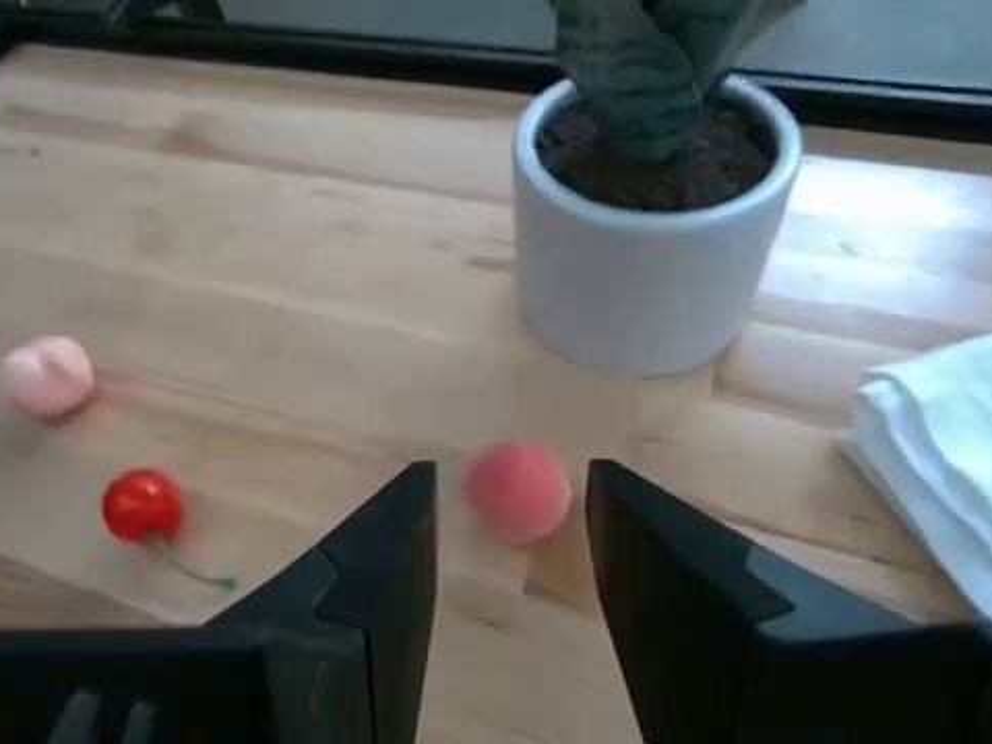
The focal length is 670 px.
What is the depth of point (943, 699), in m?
0.04
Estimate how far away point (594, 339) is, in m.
0.25
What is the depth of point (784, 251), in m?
0.29
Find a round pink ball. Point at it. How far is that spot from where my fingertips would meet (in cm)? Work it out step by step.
Where the fingertips would meet: at (523, 487), depth ≈ 10.9 cm
Round pink ball: at (517, 492), depth ≈ 20.3 cm
Ahead = object depth - fingertip depth = 20.3 - 10.9 = 9.4 cm
Right of the fingertips ≈ 0.7 cm
Down from the fingertips ≈ 1.8 cm
Straight-line distance = √(ahead² + right² + down²) = √(9.4² + 0.7² + 1.8²) = 9.6 cm
